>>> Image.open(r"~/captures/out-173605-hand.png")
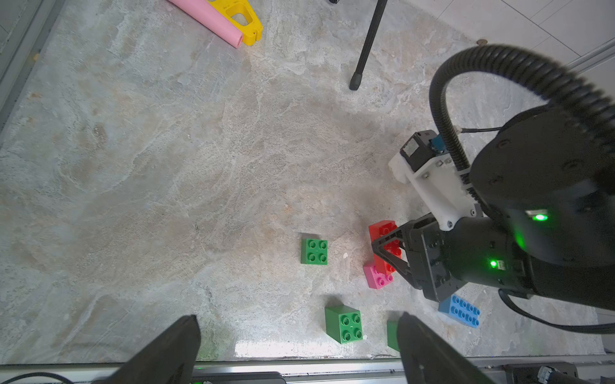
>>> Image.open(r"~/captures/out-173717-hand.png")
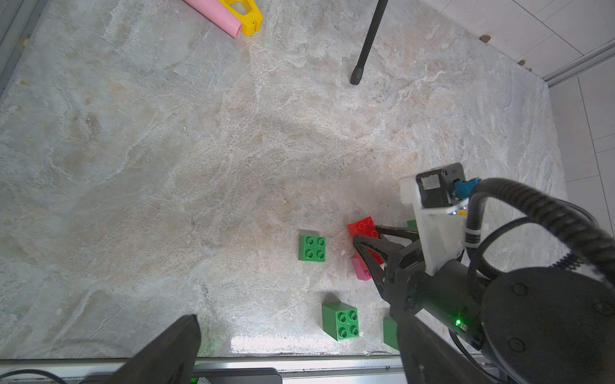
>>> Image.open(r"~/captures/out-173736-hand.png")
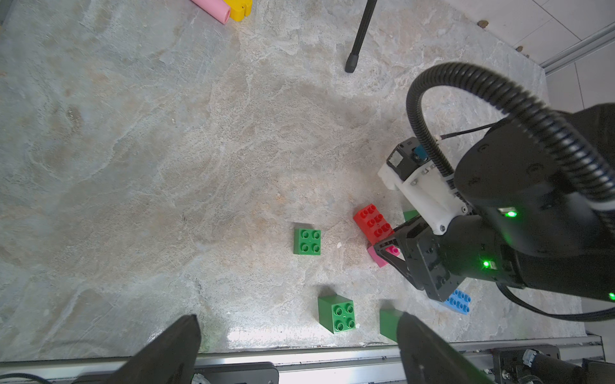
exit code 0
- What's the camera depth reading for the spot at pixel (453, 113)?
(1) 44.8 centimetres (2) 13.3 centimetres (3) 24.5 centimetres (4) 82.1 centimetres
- 1
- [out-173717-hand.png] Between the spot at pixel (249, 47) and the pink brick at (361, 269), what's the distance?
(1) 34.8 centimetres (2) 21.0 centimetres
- 1
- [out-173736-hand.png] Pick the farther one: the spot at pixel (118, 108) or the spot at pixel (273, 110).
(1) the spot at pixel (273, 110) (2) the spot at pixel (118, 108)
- 1
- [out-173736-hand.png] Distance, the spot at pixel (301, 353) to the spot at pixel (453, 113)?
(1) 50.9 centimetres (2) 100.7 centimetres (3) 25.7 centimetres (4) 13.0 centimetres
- 1
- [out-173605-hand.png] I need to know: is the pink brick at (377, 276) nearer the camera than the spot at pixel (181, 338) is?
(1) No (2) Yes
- 1
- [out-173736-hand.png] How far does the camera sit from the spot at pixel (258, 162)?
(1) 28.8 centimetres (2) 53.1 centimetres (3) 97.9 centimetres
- 1
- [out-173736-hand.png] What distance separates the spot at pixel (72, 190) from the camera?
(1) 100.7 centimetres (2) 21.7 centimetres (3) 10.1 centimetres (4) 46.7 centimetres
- 2
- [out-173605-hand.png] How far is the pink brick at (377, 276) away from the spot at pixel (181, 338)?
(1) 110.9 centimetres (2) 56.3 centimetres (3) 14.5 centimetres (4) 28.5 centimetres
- 4
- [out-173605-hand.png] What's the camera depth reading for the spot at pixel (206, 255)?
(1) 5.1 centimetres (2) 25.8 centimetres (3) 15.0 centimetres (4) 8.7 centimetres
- 2
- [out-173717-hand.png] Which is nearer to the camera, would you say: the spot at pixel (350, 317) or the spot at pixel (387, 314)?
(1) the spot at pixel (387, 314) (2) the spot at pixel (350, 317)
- 2
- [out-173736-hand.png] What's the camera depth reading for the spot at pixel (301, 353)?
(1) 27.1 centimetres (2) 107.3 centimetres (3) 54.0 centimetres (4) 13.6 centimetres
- 1
